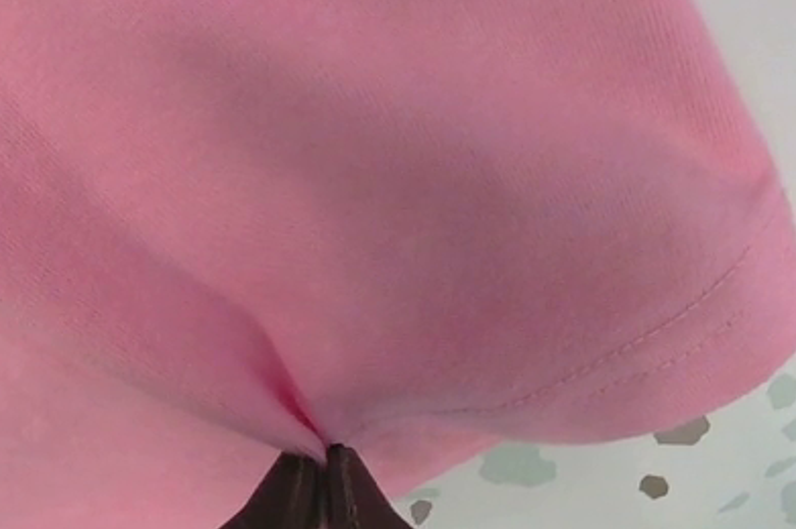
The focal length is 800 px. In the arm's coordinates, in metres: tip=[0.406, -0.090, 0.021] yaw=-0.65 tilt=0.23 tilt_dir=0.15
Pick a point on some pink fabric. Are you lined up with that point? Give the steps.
Pink fabric: at (316, 422)
Spot straight below the gripper: (316, 438)
Offset right in the picture ≈ 0.000 m
Offset up in the picture ≈ 0.006 m
Picture right, in the arm's axes = (cos(yaw), sin(yaw)) = (cos(-0.65), sin(-0.65)) = (0.796, -0.605)
Picture up, in the arm's axes = (-sin(yaw), cos(yaw)) = (0.605, 0.796)
Move = offset right × picture right + offset up × picture up = 0.000 × (0.796, -0.605) + 0.006 × (0.605, 0.796) = (0.004, 0.005) m
Goal = tip + move = (0.406, -0.090) + (0.004, 0.005) = (0.410, -0.085) m
Length of the move = √(0.004² + 0.005²) = 0.006 m
Lined up (within 0.02 m)? 0.006 < 0.02, so yes
